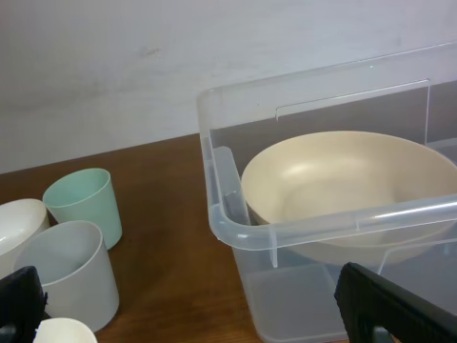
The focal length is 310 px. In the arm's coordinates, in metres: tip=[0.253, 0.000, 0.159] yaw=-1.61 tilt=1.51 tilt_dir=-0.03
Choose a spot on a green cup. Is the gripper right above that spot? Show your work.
Green cup: at (91, 208)
Spot straight below the gripper: below the image
Error right in the image ~ -0.127 m
Error up in the image ~ 0.199 m
Image right, in the arm's axes = (cos(yaw), sin(yaw)) = (cos(-1.61), sin(-1.61)) = (-0.039, -0.999)
Image up, in the arm's axes = (-sin(yaw), cos(yaw)) = (0.999, -0.039)
Move = error right * image right + error up * image up = -0.127 * (-0.039, -0.999) + 0.199 * (0.999, -0.039) = (0.204, 0.119) m
New position = tip + move = (0.253, 0.000) + (0.204, 0.119) = (0.457, 0.119) m
Length of the move = sqrt(0.204**2 + 0.119**2) = 0.236 m
Lined up (within 0.02 m)? 0.236 >= 0.02, so no
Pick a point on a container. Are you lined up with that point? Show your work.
Container: at (415, 95)
Spot straight below the gripper: below the image
Error right in the image ~ 0.272 m
Error up in the image ~ 0.321 m
Image right, in the arm's axes = (cos(yaw), sin(yaw)) = (cos(-1.61), sin(-1.61)) = (-0.039, -0.999)
Image up, in the arm's axes = (-sin(yaw), cos(yaw)) = (0.999, -0.039)
Move = error right * image right + error up * image up = 0.272 * (-0.039, -0.999) + 0.321 * (0.999, -0.039) = (0.310, -0.284) m
New position = tip + move = (0.253, 0.000) + (0.310, -0.284) = (0.563, -0.284) m
Length of the move = sqrt(0.310**2 + (-0.284)**2) = 0.420 m
Lined up (within 0.02 m)? 0.420 >= 0.02, so no
